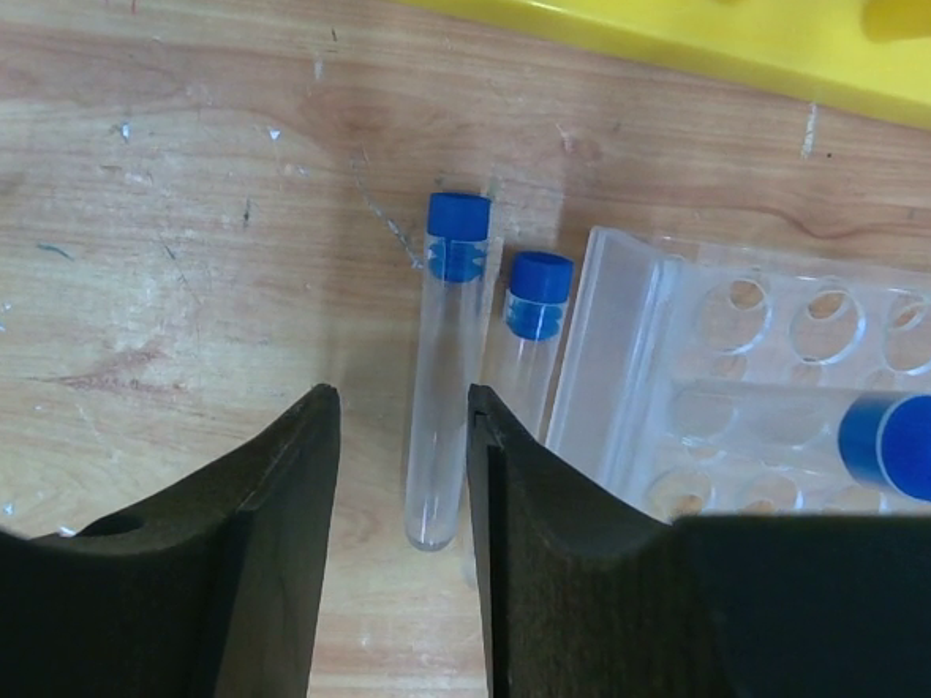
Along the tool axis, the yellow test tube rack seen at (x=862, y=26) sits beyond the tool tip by 1.7 inches.
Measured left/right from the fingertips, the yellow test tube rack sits 3.4 inches to the right.
